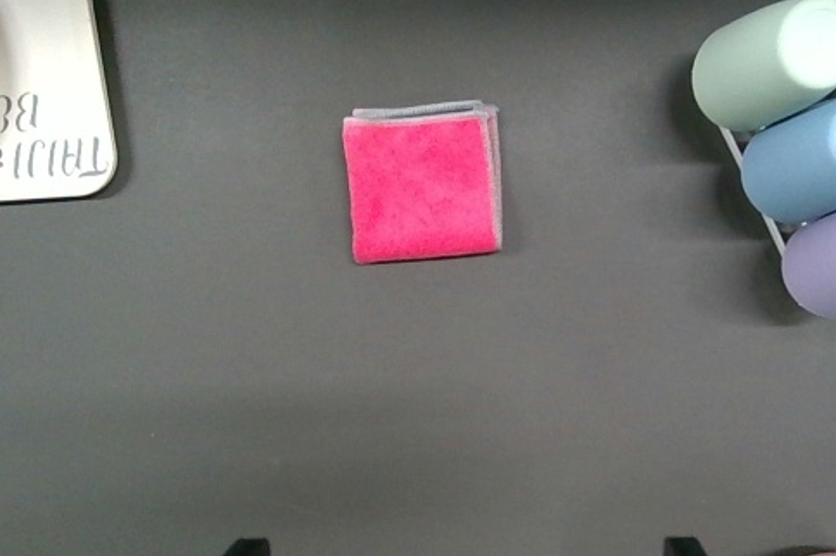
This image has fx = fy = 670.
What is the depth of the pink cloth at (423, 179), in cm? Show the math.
True span ≈ 12.2 cm
Edge pixels: (418, 108), (430, 257)
Apparent span = sqrt((430 - 418)^2 + (257 - 108)^2) = 149 px
Depth = focal length * true span / apparent span = 670 * 12.2 / 149 = 54.9 cm
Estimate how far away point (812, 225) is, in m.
0.48
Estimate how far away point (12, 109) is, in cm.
54.8
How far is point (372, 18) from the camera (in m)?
0.54
